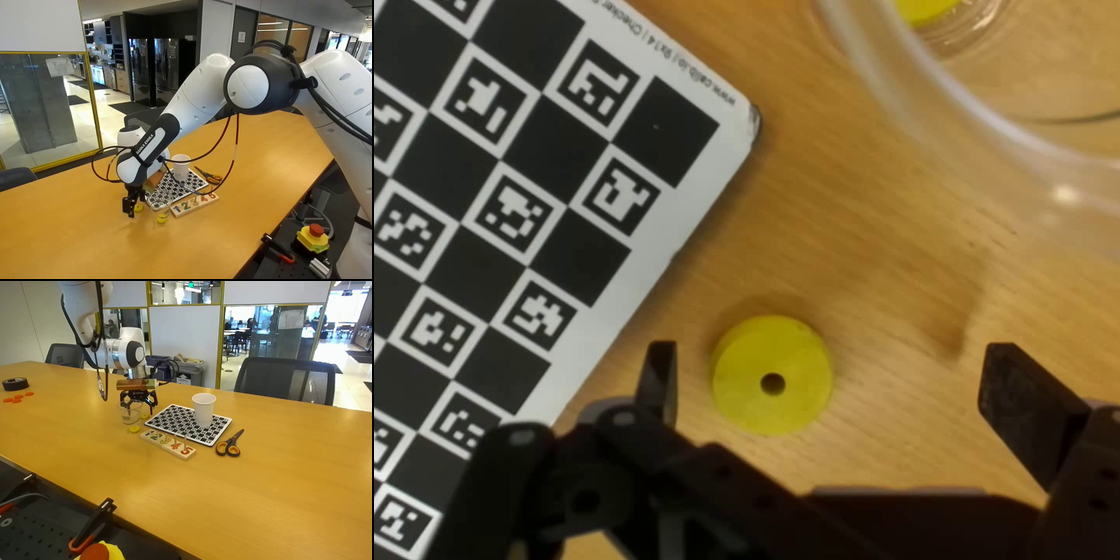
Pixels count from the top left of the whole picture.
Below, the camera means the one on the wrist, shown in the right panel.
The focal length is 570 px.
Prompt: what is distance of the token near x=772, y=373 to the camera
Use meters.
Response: 0.171 m.

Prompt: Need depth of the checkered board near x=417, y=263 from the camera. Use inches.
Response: 5.8 in.

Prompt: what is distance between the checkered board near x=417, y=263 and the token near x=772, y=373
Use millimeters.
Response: 102 mm.

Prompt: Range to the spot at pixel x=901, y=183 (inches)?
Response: 6.2 in.

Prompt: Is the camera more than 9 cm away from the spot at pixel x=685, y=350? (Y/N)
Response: Y.

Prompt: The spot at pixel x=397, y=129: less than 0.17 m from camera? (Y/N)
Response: Y.

